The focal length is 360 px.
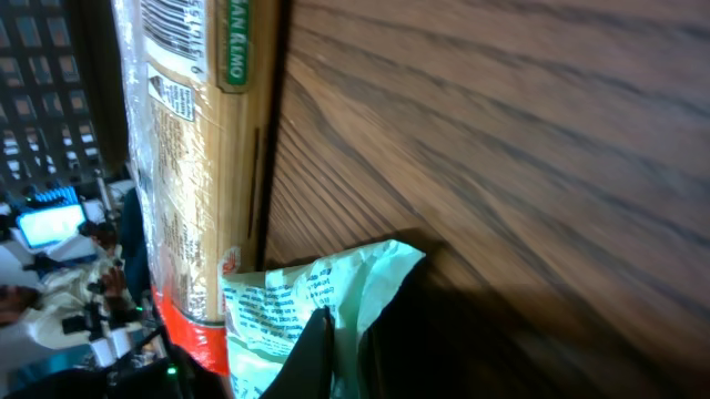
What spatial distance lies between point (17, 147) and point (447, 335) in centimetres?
49.3

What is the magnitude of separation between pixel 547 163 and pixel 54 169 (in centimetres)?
52.7

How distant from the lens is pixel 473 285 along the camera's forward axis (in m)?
0.07

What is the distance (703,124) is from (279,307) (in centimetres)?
10.6

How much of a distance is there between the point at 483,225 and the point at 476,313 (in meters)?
0.02

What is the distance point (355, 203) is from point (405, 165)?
24 mm

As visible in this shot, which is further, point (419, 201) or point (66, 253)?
point (66, 253)

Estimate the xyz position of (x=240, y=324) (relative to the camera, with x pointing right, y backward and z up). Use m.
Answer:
(-0.040, -0.130, -0.046)

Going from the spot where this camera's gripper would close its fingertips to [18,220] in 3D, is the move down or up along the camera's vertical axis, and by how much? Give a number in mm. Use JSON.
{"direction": "down", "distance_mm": 103}

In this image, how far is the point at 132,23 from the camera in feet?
0.36

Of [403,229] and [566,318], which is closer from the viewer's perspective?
[566,318]

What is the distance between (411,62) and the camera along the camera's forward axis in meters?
0.07

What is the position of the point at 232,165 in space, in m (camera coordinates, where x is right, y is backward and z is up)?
(-0.042, -0.126, 0.011)

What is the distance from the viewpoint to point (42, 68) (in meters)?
0.36

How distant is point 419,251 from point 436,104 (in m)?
0.03

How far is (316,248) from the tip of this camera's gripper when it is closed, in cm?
3.7

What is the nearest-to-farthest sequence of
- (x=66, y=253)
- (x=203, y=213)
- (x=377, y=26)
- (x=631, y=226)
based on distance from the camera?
(x=631, y=226) < (x=377, y=26) < (x=203, y=213) < (x=66, y=253)

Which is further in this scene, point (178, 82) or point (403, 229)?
point (178, 82)

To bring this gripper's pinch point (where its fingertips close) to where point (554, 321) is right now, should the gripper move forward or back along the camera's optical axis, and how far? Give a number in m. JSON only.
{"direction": "back", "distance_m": 0.033}

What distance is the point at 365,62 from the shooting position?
0.09 m

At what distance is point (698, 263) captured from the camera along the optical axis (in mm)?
45

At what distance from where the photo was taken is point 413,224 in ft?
0.28

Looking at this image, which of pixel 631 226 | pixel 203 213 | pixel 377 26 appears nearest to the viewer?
pixel 631 226

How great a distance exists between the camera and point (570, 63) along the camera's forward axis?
2.00 inches

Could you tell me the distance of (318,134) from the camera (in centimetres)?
10.8

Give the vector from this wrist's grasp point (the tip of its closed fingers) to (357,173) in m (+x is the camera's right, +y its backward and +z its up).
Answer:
(0.002, -0.002, 0.041)

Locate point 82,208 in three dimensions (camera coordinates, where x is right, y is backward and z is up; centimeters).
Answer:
(-180.2, -238.7, -7.4)
